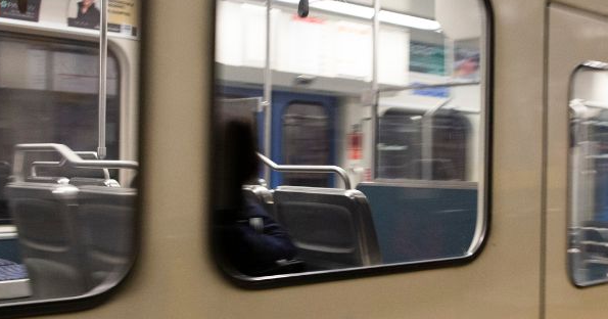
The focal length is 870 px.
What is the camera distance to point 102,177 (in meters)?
2.10

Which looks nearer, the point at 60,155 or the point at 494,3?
the point at 60,155

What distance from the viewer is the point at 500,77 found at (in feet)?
8.61

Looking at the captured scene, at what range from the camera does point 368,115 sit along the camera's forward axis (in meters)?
3.23

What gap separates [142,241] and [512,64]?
1402mm

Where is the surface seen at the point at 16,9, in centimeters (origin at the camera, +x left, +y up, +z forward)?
(80, 42, 252)

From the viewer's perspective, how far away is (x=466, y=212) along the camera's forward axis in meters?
2.60

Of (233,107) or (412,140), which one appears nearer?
(233,107)

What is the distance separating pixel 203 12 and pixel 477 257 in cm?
116

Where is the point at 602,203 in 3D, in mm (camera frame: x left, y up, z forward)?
(-1102, -164, 3160)

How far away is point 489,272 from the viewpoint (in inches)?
102

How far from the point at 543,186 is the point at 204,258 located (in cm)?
136

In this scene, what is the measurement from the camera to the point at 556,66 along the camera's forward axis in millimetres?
2855

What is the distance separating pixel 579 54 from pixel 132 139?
180 centimetres

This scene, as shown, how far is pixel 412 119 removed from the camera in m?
2.92

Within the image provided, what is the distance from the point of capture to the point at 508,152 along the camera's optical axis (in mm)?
2646

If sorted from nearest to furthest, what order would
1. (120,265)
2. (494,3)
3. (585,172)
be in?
(120,265), (494,3), (585,172)

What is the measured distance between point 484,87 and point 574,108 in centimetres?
57

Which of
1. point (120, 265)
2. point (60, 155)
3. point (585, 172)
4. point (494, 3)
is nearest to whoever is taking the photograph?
point (120, 265)

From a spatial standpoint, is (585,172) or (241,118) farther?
(585,172)

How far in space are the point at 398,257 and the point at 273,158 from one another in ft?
1.63

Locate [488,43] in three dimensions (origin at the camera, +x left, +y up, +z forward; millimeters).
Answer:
(-554, 347, 2587)

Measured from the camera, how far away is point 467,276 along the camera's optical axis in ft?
8.23
